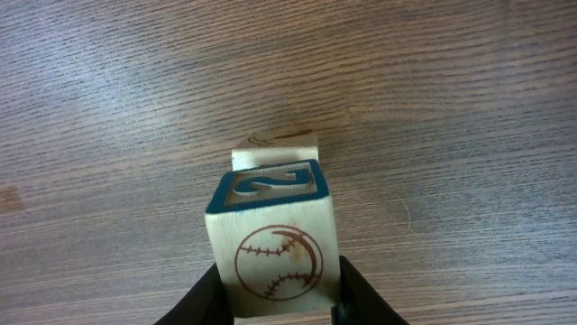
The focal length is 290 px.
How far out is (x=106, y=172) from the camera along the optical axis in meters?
0.18

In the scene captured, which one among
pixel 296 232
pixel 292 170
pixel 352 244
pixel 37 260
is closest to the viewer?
pixel 296 232

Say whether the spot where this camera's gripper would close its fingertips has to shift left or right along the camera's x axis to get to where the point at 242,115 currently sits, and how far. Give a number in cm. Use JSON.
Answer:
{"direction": "left", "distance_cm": 2.3}

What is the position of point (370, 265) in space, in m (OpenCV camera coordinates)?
(0.052, 0.064, 0.179)

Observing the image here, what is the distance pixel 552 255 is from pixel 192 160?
0.21 m

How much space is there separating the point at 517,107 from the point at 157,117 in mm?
189

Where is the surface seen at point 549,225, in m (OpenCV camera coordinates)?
(0.147, 0.035, 0.162)

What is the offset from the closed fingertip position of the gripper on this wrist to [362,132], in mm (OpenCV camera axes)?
(41, -51, 61)

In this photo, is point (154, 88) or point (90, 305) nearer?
point (154, 88)

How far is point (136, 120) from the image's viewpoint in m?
0.17

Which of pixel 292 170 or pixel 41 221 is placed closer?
pixel 292 170

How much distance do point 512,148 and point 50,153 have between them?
263mm

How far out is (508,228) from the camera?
6.47 inches

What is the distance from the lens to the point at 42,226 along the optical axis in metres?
0.19

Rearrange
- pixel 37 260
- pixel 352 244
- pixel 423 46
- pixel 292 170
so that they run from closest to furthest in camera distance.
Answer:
pixel 292 170
pixel 423 46
pixel 352 244
pixel 37 260

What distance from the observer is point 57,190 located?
184 millimetres

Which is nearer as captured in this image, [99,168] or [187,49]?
[187,49]

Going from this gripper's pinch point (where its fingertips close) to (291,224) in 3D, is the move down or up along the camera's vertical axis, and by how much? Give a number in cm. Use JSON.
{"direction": "up", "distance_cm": 1.9}

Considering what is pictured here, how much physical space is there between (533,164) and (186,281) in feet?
0.71

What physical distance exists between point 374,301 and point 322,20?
126 millimetres

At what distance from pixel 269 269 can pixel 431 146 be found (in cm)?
11.9

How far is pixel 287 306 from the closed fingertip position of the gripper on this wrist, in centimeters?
1.7

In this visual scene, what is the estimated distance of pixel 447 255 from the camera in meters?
0.17

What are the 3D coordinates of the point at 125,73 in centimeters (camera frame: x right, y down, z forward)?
(-8.7, -4.8, 15.8)

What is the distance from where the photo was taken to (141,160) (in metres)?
0.17

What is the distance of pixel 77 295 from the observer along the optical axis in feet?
0.68

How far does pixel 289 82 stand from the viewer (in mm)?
151
